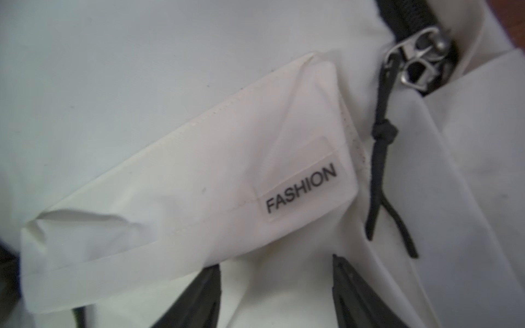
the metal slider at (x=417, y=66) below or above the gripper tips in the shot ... above
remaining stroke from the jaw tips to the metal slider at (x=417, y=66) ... 3.5 centimetres
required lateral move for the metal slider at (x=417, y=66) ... right
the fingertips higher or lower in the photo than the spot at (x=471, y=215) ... lower
